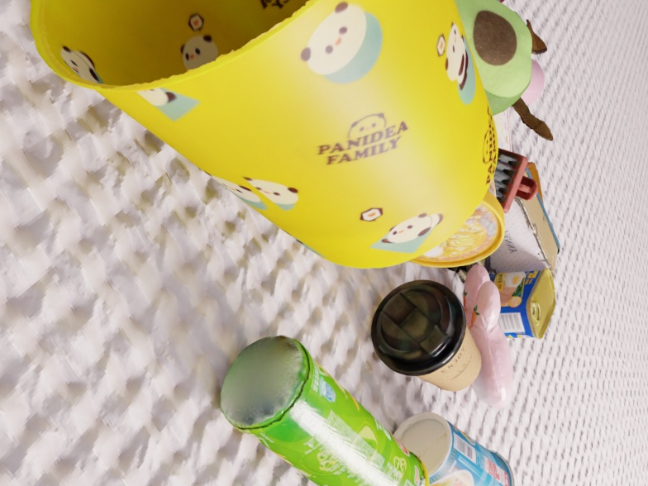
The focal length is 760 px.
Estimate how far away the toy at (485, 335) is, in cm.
85.6
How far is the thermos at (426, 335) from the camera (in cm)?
74.9
